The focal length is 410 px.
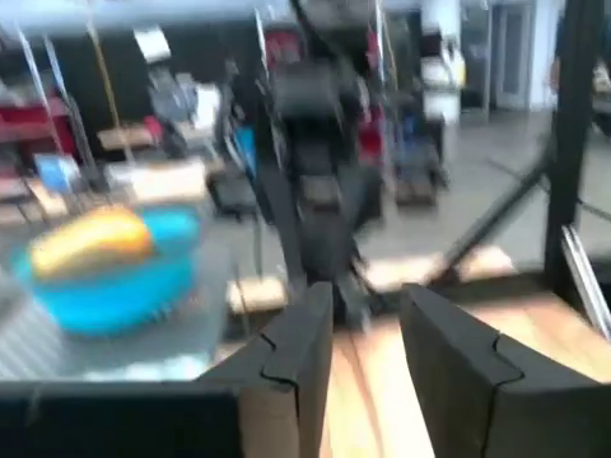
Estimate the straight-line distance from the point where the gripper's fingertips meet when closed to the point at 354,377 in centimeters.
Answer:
44.4

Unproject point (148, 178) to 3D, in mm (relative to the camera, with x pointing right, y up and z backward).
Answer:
(-766, 246, -2064)

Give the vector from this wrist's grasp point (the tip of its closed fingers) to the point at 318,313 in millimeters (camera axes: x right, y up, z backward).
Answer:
(-14, 3, 25)

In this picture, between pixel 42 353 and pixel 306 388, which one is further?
pixel 42 353

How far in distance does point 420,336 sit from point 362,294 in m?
0.578

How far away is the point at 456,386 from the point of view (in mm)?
69

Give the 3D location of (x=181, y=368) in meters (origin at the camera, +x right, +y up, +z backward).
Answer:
(-0.098, -0.111, -0.333)

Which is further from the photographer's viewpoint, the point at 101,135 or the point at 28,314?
the point at 101,135

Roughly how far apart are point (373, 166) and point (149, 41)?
4.439 meters

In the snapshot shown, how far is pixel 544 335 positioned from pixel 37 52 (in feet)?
15.741

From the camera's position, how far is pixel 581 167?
1.799 feet

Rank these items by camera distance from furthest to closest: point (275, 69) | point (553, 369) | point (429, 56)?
point (429, 56), point (275, 69), point (553, 369)

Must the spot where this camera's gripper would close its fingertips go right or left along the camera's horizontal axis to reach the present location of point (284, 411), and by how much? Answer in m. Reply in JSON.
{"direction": "left", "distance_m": 0.019}

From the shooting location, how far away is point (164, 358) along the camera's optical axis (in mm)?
351

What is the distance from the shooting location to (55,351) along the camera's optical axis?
0.378 metres

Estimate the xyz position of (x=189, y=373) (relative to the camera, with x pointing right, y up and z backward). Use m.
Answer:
(-0.091, -0.113, -0.327)

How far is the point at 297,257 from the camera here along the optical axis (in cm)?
30.4

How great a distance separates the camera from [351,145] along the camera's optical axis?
314 millimetres

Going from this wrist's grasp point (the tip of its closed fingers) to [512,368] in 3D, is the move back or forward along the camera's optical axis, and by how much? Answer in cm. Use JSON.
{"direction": "back", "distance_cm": 4.9}

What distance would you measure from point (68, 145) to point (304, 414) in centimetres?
475.1

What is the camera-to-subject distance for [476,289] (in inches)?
25.40

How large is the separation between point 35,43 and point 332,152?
187.11 inches

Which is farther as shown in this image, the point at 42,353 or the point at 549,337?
the point at 549,337

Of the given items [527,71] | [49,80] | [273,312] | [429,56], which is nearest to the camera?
[273,312]

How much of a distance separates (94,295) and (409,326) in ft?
1.096

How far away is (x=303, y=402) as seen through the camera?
0.062m

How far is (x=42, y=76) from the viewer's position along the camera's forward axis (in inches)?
158.22
